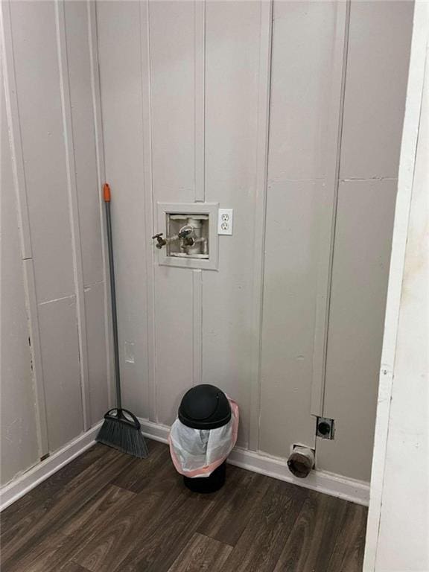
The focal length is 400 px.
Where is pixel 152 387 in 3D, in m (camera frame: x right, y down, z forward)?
(-0.33, 0.55, 2.13)

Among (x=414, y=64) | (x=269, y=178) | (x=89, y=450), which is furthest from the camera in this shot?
(x=89, y=450)

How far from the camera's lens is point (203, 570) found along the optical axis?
1.39 meters

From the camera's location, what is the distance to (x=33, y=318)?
174 cm

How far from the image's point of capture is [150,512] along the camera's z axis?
1656 mm

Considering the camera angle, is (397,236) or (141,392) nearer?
(397,236)

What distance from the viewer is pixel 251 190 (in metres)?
1.69

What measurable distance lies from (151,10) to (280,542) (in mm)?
2270

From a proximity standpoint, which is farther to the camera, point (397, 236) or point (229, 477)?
point (229, 477)

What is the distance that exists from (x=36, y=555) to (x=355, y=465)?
4.25ft

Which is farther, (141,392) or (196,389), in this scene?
(141,392)

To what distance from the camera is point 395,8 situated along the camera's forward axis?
1.35 m

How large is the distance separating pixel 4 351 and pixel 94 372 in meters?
0.57

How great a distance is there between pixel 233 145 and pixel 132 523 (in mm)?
1613

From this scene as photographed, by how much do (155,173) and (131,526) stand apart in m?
1.53

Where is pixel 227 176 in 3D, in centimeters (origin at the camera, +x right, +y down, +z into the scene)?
(6, -48, 173)

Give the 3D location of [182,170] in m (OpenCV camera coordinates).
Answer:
(-0.15, -0.53, 1.83)

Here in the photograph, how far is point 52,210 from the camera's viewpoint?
179 centimetres

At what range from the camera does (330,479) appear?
1.75 meters

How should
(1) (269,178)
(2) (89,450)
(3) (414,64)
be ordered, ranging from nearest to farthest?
(3) (414,64) → (1) (269,178) → (2) (89,450)

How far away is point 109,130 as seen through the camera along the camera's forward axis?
196 centimetres

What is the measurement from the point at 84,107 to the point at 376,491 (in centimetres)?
191

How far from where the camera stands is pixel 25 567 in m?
1.41
